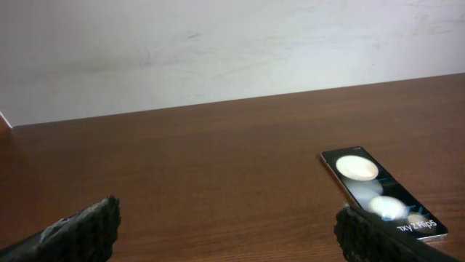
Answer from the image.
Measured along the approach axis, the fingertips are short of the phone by 16.7 centimeters.
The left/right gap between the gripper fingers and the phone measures 18.6 centimeters right.
